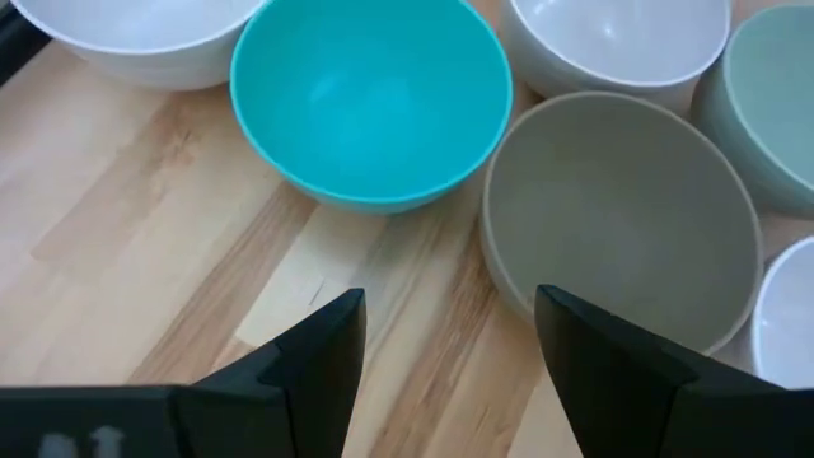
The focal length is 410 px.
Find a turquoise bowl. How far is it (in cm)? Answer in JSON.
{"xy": [372, 80], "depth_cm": 28.3}
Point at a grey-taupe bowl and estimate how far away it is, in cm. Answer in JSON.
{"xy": [620, 218], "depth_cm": 26.6}
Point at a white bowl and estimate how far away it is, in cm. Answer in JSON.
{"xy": [157, 56], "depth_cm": 21.3}
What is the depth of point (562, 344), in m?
0.089
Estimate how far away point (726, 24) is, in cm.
26.2
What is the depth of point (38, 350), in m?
0.231
